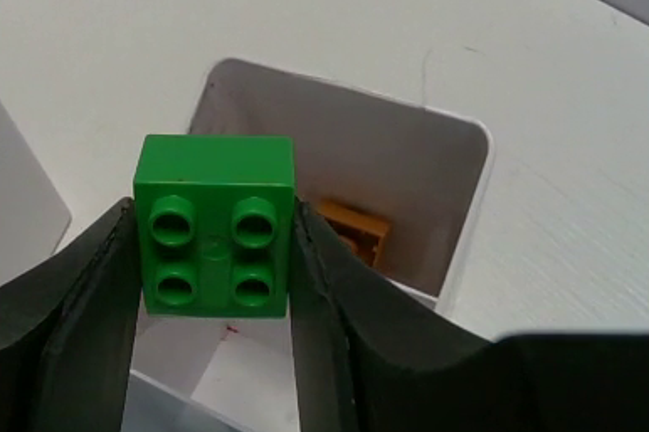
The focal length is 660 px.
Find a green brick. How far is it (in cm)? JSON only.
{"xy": [216, 197], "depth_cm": 12.8}
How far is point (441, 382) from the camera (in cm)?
4.3
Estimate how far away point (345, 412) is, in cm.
6.7
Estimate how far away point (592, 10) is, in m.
0.386
